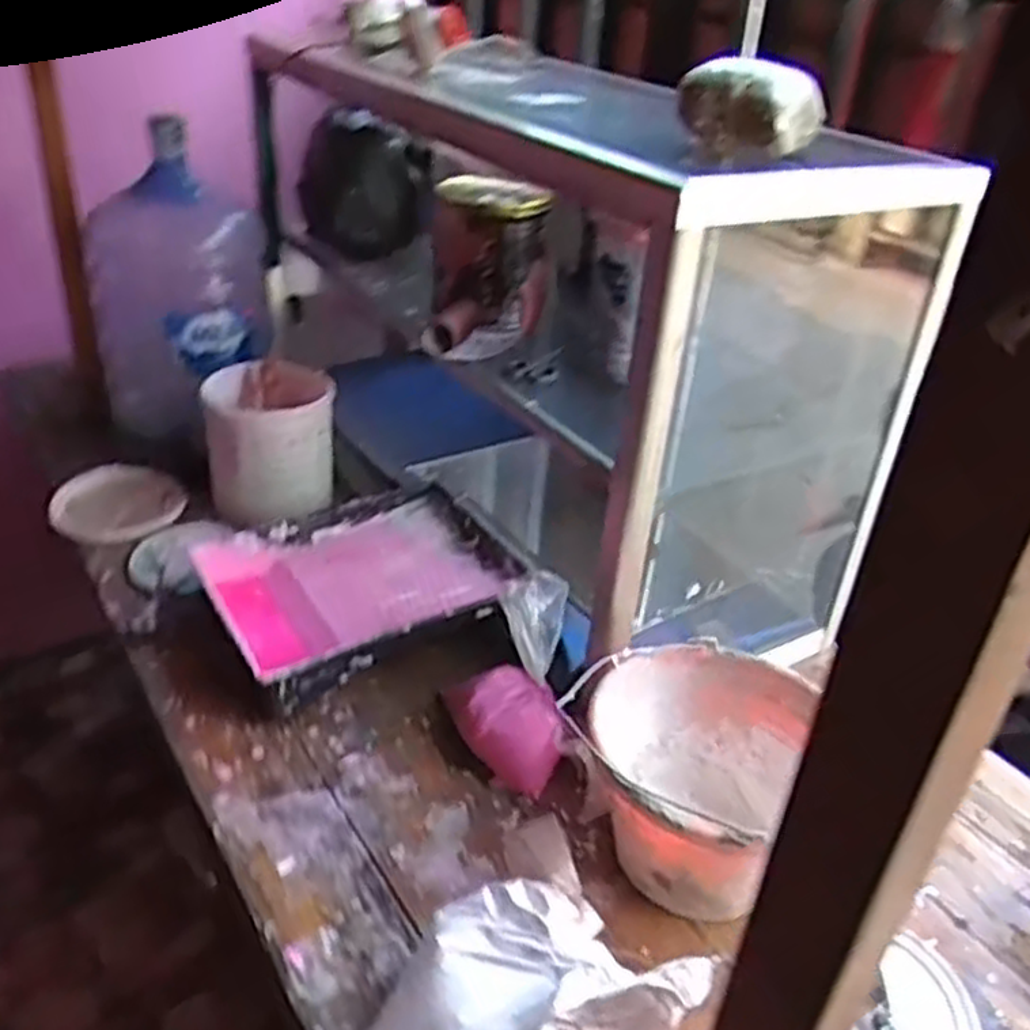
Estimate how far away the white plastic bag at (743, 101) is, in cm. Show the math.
Endpoints: (678, 107), (826, 107)
True size: about 13.1 cm
Size in pixels = 826 - 678 = 148 px
Focal length: about 940 px
Distance = focal length * true size / size in pixels = 940 * 13.1 / 148 = 83.2 cm
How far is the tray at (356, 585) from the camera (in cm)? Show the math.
Endpoints: (231, 639), (474, 521)
True size: about 34.0 cm
Size in pixels = sqrt((474 - 231)^2 + (639 - 521)^2) = 270 px
Distance = focal length * true size / size in pixels = 940 * 34.0 / 270 = 118.4 cm
